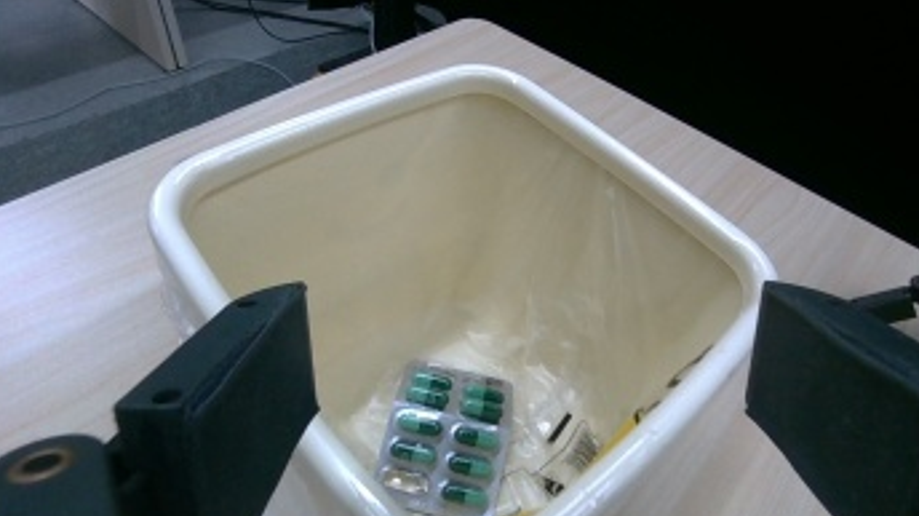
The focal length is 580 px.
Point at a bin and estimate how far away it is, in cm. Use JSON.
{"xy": [324, 121], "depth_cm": 20.7}
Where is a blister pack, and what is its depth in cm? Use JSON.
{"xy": [444, 453], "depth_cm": 27.0}
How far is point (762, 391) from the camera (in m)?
0.094
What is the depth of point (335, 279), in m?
0.263
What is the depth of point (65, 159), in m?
1.297
